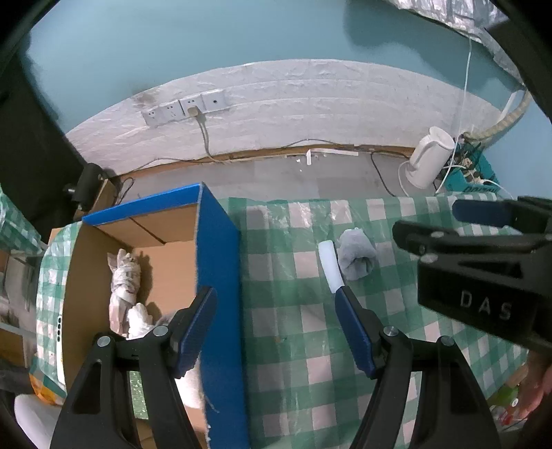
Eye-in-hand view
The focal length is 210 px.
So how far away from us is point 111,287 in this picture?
about 23.1 cm
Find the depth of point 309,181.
about 78.2 cm
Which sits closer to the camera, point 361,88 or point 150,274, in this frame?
point 150,274
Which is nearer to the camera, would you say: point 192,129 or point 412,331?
point 412,331
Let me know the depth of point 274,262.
about 26.7 cm
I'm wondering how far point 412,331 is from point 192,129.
about 88.5 cm
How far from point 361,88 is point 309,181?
about 40.9 cm
